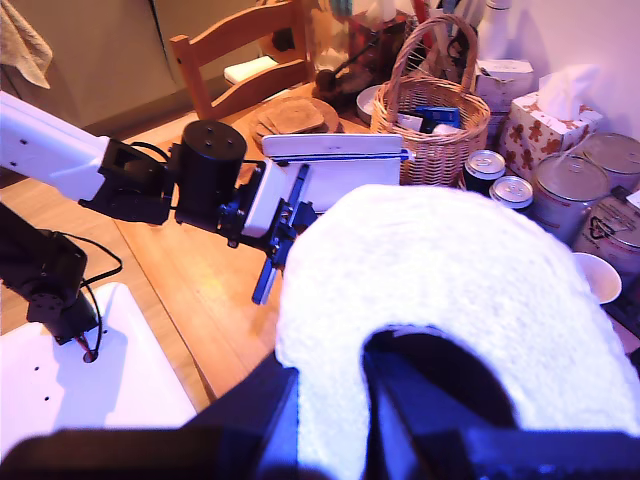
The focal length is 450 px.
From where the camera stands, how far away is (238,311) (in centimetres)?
67.4

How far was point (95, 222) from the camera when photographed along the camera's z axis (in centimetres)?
80.7

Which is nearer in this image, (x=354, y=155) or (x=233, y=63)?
(x=354, y=155)

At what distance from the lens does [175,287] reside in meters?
0.71

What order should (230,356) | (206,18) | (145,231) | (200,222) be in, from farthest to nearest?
1. (206,18)
2. (145,231)
3. (230,356)
4. (200,222)

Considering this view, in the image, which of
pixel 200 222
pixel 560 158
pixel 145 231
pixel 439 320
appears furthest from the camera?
pixel 145 231

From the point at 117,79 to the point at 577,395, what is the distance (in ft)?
7.46

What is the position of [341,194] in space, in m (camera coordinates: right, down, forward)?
(0.025, -0.082, 0.775)

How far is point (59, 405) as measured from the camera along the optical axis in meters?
0.58

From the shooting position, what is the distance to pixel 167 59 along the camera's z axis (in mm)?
2058

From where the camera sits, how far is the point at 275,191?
0.43 meters

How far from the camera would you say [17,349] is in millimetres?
631

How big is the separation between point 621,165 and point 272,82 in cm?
74.0

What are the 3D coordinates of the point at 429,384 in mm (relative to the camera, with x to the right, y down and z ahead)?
(21, 29, 94)

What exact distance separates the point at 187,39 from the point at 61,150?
1.881ft

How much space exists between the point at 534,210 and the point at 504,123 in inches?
9.23

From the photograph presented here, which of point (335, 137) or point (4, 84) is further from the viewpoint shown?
point (4, 84)

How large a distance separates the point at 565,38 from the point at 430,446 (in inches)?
34.34

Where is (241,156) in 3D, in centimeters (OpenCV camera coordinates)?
(-8.3, -8.4, 44.1)

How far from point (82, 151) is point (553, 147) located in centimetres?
68.3

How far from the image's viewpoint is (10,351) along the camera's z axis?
629 mm

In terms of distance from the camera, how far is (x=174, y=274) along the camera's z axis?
72.4cm
